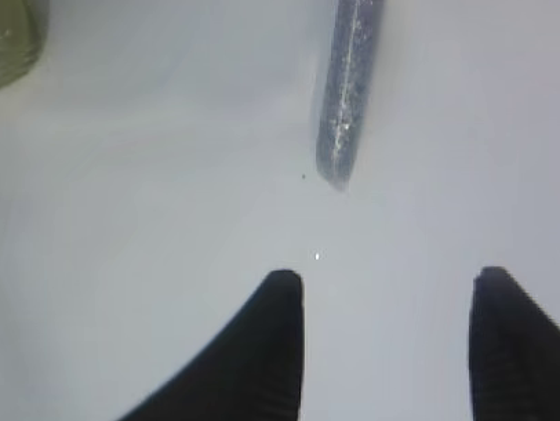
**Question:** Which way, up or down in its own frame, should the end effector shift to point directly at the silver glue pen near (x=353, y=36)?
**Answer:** up

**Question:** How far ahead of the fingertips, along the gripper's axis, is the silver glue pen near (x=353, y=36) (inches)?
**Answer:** 4.4 inches

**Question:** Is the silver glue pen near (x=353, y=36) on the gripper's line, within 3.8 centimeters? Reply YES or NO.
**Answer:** YES

